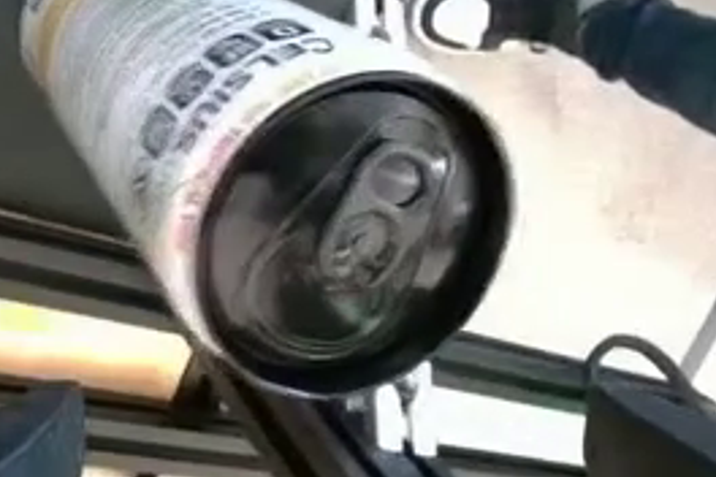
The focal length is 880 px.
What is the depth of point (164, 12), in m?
0.16
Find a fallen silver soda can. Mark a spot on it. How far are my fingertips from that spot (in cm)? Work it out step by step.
Where the fingertips would meet: at (334, 416), depth ≈ 11.0 cm
Fallen silver soda can: at (259, 174), depth ≈ 12.3 cm
Ahead = object depth − fingertip depth = 12.3 − 11.0 = 1.3 cm
Right of the fingertips ≈ -0.9 cm
Down from the fingertips ≈ -3.1 cm
Total distance = √(ahead² + right² + down²) = √(1.3² + (-0.9)² + (-3.1)²) = 3.5 cm
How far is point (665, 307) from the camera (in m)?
1.84
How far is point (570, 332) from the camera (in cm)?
175.1
